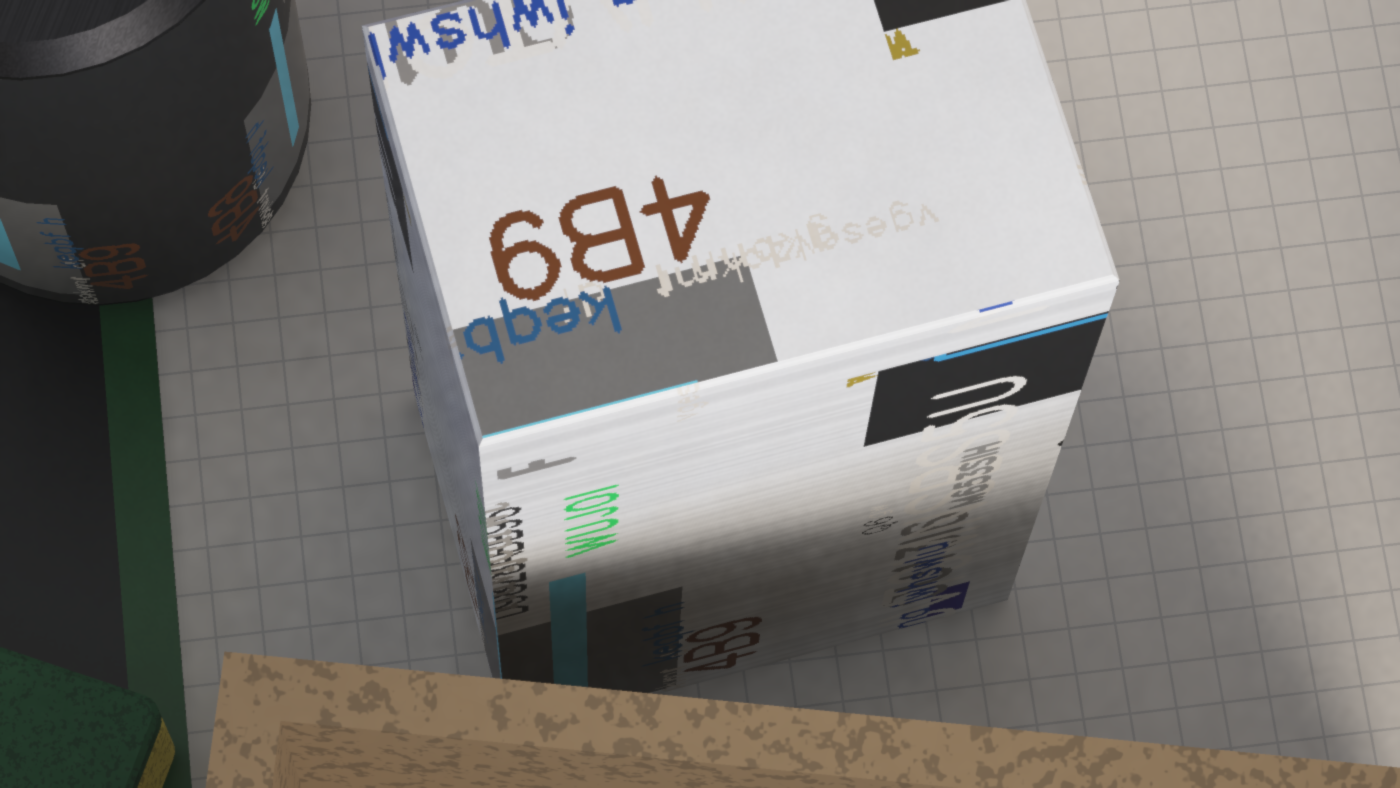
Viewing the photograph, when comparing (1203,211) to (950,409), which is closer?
(950,409)

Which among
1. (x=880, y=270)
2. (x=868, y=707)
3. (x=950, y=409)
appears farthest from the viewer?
(x=868, y=707)

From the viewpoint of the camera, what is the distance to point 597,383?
21.17 inches

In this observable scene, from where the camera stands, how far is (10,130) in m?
0.630

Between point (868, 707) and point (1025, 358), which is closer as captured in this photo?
point (1025, 358)

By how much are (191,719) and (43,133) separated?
0.113 meters

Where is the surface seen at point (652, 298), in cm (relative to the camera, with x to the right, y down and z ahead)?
(-0.6, -1.3, 54.2)

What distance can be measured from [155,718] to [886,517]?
12.8 centimetres

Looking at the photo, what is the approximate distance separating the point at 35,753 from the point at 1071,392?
186 millimetres

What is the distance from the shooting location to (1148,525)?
703 mm

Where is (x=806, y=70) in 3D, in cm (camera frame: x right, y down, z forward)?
(1.5, -4.5, 55.3)

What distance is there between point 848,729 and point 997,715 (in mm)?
129

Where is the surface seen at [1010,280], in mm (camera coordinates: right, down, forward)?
(42, -15, 544)

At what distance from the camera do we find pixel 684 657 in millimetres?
672

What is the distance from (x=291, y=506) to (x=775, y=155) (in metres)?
0.180

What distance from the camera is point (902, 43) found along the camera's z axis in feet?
1.819

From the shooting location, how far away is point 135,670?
0.690 m

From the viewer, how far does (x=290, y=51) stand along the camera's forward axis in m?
0.678

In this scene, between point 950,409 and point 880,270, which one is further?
point 950,409

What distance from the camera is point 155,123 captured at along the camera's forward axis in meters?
0.640

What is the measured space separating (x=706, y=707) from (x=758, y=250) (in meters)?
0.068

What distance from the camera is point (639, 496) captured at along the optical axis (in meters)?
0.577

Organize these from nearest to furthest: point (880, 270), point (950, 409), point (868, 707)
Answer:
point (880, 270)
point (950, 409)
point (868, 707)
